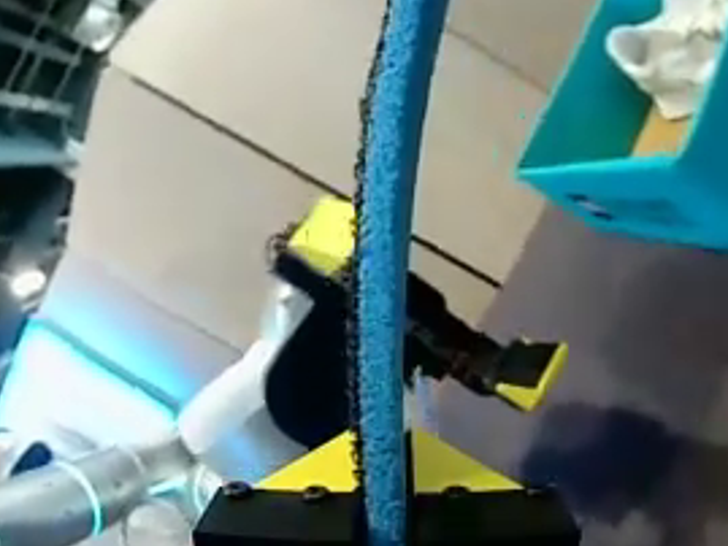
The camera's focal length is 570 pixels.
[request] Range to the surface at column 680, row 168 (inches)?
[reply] ~13.1 in
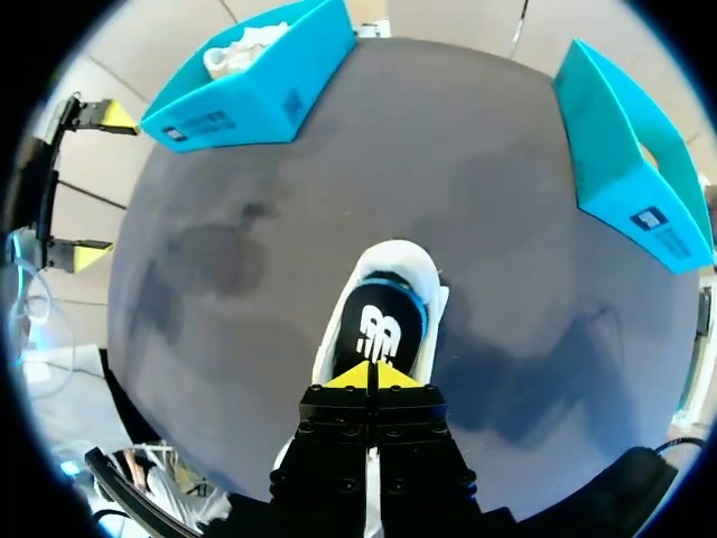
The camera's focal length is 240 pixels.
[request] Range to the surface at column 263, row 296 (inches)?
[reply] ~10.3 in
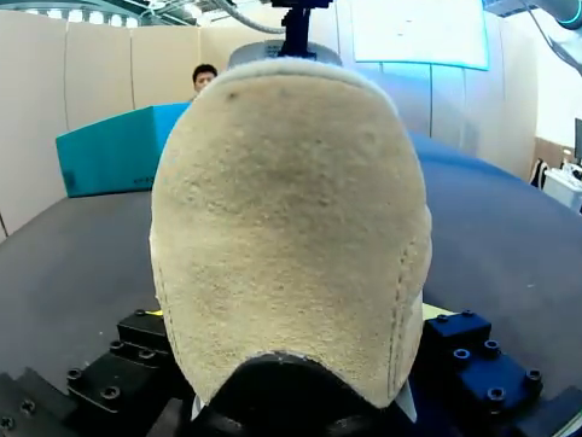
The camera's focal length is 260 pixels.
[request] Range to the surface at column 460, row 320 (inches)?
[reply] ~2.5 in
